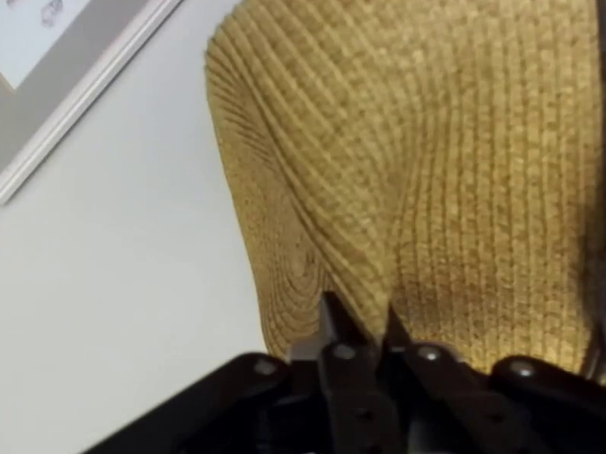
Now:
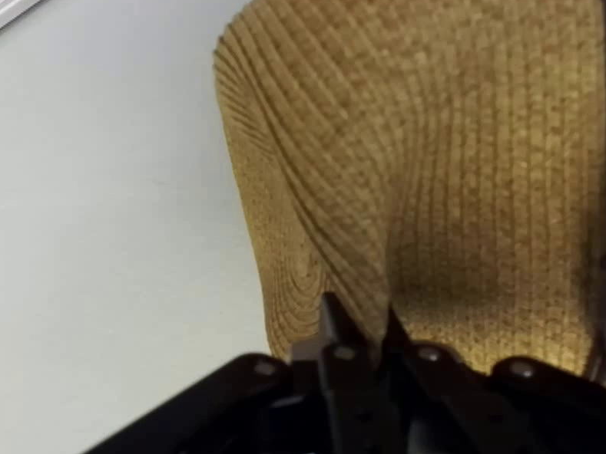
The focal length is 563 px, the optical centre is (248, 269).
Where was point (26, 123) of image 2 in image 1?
[98, 188]
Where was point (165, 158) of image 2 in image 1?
[198, 183]
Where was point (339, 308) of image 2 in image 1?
on the gripper
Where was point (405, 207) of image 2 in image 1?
moved
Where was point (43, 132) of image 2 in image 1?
[111, 190]
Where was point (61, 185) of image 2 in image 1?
[130, 223]
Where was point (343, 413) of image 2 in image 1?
on the gripper
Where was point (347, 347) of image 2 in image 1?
on the gripper
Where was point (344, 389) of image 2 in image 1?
on the gripper
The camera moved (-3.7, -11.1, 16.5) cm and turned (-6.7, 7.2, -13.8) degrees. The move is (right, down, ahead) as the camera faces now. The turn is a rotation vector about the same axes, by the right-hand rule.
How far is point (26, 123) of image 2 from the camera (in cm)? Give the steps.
Match in image 1: (98, 188)
Lens distortion: small
With the camera's turn undone = (98, 188) rotated by (6.7, -7.2, 13.8) degrees = (48, 70)
Disparity in y = 70 − 123 = -53 px
Pixels from centre = 70 − 269 = -199 px
Depth = (focal length × move down − pixels from centre × move ahead) / disparity = (563 × (-11.1) − (-199) × 16.5) / (-53) = (-6249.3 − (-3283.5)) / (-53) = -2965.8 / (-53) = 56.0 cm
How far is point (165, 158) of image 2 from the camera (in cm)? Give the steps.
Match in image 1: (198, 183)
Lens distortion: small
With the camera's turn undone = (198, 183) rotated by (6.7, -7.2, 13.8) degrees = (155, 94)
Disparity in y = 94 − 158 = -64 px
Pixels from centre = 94 − 269 = -175 px
Depth = (focal length × move down − pixels from centre × move ahead) / disparity = (563 × (-11.1) − (-175) × 16.5) / (-64) = (-6249.3 − (-2887.5)) / (-64) = -3361.8 / (-64) = 52.5 cm
